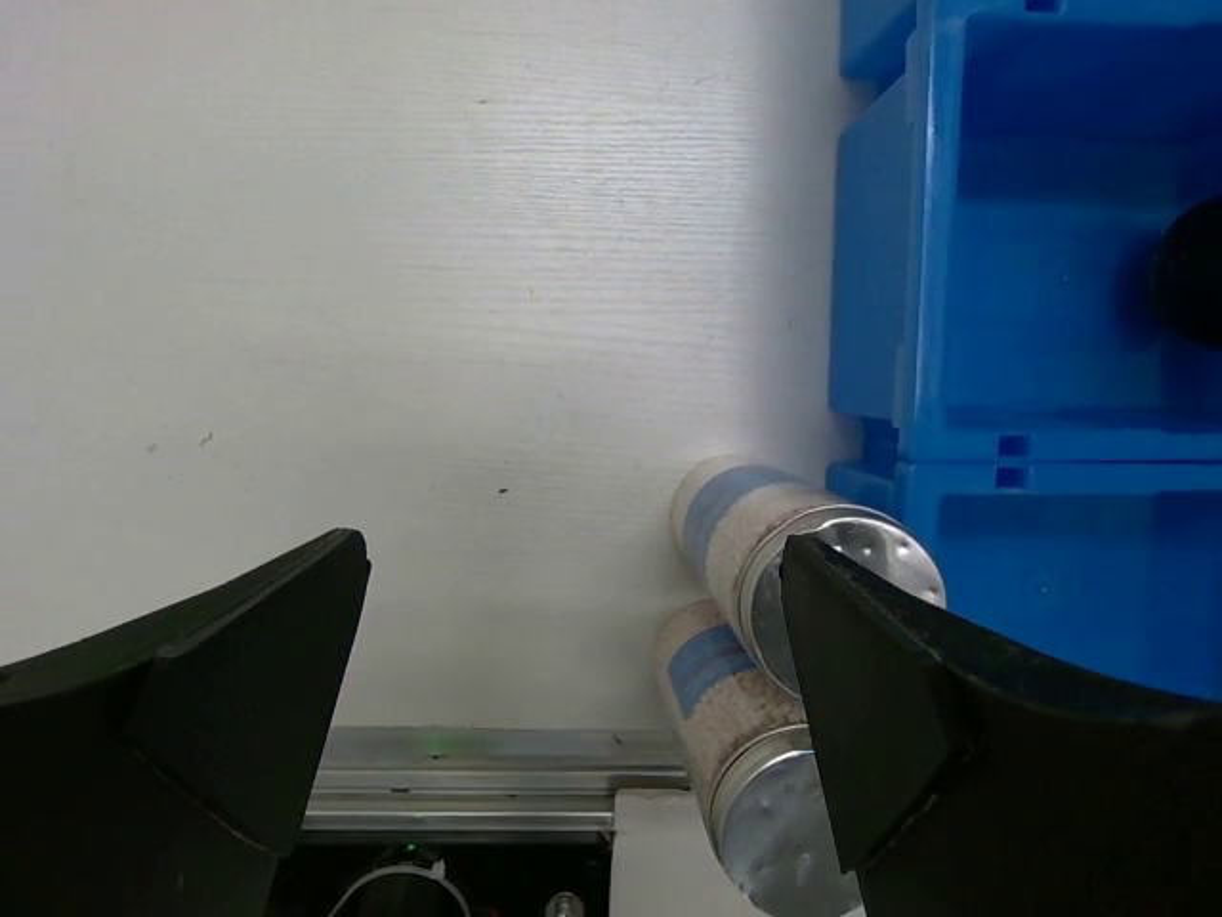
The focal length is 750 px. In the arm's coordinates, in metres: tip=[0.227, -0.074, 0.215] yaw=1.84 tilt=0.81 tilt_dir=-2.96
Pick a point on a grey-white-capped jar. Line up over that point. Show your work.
Grey-white-capped jar: at (736, 511)
Going straight down, the gripper lands at: (547, 468)
Error right in the picture ≈ 0.063 m
Error up in the picture ≈ -0.008 m
Picture right, in the arm's axes = (cos(yaw), sin(yaw)) = (cos(1.84), sin(1.84)) = (-0.266, 0.964)
Picture up, in the arm's axes = (-sin(yaw), cos(yaw)) = (-0.964, -0.266)
Move = error right × picture right + error up × picture up = 0.063 × (-0.266, 0.964) + (-0.008) × (-0.964, -0.266) = (-0.009, 0.063) m
Goal = tip + move = (0.227, -0.074) + (-0.009, 0.063) = (0.218, -0.011) m
Distance to move = √((-0.009)² + 0.063²) = 0.064 m
Lined up to begin with (within 0.02 m)? 0.064 ≥ 0.02, so no
